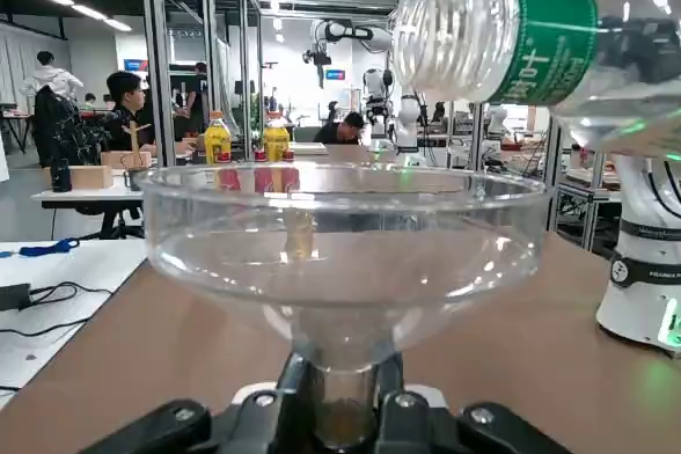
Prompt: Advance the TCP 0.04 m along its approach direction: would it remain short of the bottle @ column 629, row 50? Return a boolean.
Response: True

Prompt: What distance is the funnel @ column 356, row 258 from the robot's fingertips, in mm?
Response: Around 69 mm.

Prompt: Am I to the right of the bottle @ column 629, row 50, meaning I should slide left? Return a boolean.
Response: False

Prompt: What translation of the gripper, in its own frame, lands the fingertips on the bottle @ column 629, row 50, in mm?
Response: 137 mm to the right, 126 mm up and 89 mm forward.

